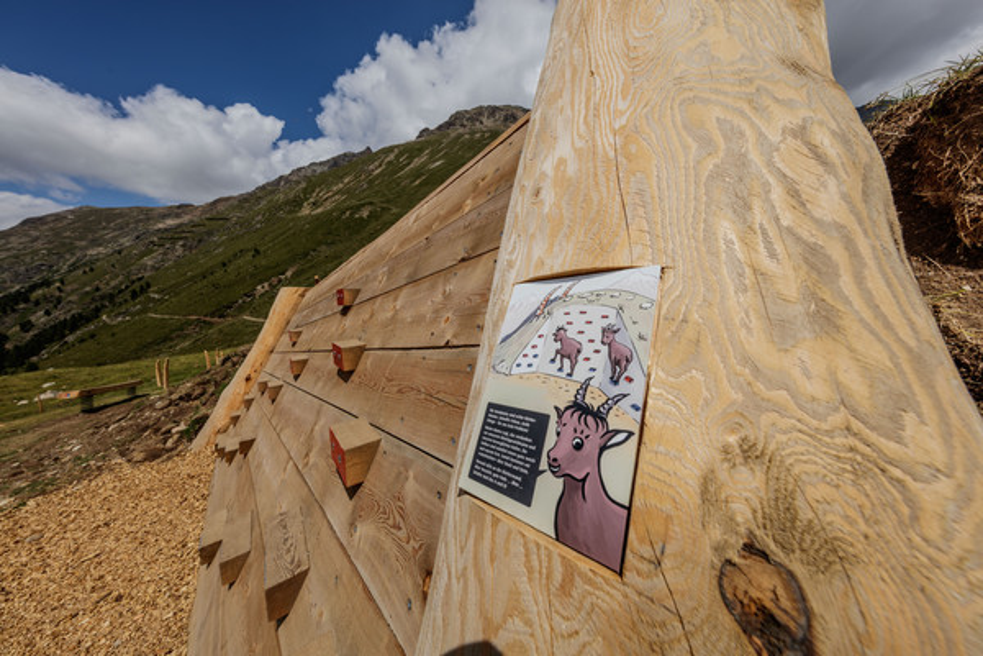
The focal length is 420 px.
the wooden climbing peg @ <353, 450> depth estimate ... 28.6 inches
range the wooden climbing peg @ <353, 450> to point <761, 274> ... 25.6 inches
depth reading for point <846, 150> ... 16.4 inches
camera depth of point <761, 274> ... 14.8 inches
